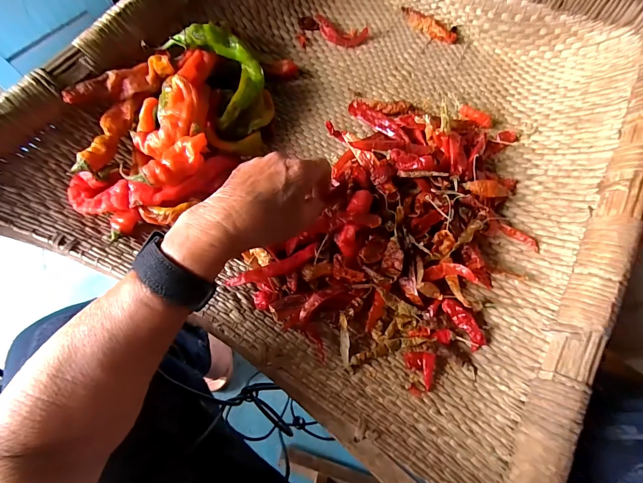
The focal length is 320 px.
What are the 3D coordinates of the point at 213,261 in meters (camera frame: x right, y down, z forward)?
(-0.075, 0.014, 0.221)

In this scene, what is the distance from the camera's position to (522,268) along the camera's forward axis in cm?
35.6

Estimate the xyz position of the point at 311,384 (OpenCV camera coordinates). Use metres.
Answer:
(-0.009, 0.140, 0.312)

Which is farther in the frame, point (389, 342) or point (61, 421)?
point (389, 342)

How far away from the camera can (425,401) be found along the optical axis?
12.62 inches

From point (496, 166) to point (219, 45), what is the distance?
37.9 centimetres

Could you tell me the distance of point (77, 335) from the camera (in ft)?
0.66

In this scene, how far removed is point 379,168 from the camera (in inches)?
15.01

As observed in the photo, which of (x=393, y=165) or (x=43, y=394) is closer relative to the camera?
(x=43, y=394)

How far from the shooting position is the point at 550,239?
0.35 meters

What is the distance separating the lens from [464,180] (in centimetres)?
38.1

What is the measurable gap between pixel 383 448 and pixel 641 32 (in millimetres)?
578

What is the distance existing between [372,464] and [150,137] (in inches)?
15.20

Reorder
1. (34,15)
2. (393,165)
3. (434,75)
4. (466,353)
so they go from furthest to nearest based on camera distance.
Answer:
(34,15), (434,75), (393,165), (466,353)

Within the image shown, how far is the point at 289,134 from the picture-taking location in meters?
0.42

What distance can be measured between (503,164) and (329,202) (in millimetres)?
269

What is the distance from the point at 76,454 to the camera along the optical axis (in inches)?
7.94

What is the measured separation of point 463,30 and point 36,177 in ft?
1.99

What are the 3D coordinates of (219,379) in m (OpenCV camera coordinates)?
(-0.202, 0.274, 0.634)

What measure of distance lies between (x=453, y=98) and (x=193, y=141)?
14.25 inches

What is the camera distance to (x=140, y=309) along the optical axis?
0.678ft

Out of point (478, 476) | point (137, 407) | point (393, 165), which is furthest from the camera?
point (393, 165)

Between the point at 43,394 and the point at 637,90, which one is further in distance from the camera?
the point at 637,90
